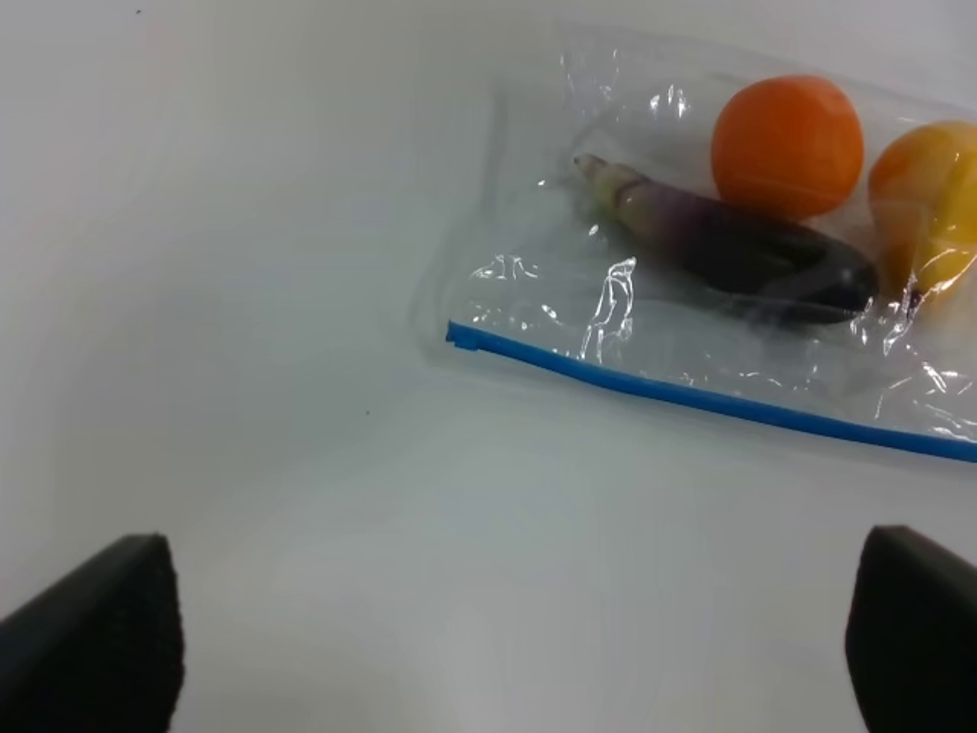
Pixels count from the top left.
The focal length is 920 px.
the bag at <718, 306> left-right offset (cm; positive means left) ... -11
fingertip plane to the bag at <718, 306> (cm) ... 33
